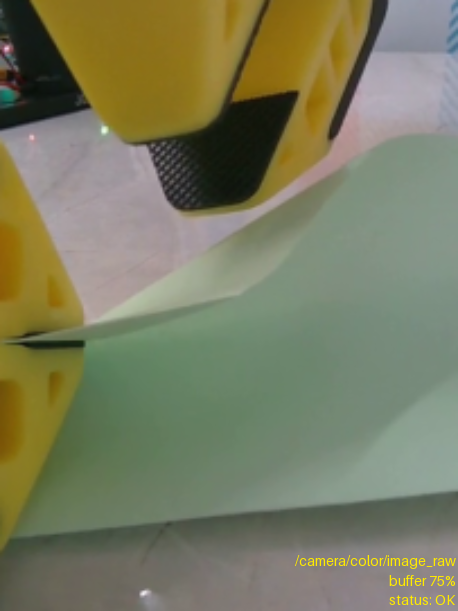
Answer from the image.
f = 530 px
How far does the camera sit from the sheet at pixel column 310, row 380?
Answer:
Roughly 9.5 cm from the viewpoint.
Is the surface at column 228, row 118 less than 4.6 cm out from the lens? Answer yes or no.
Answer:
no
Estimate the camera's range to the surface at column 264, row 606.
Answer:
6.0 cm.
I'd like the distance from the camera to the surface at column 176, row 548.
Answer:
About 6.8 cm.
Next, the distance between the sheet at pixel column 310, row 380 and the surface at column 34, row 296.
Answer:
It comes to 4.8 cm.
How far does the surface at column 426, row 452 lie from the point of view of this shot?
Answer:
I'd say 7.8 cm.
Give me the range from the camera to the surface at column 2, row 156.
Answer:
Maybe 6.7 cm.
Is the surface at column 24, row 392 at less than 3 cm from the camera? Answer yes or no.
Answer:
no
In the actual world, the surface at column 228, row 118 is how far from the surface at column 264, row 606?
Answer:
I'd say 7.6 cm.
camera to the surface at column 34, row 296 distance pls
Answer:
It's roughly 7.4 cm from the lens.
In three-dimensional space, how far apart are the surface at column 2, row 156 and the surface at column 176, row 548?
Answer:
~5.4 cm
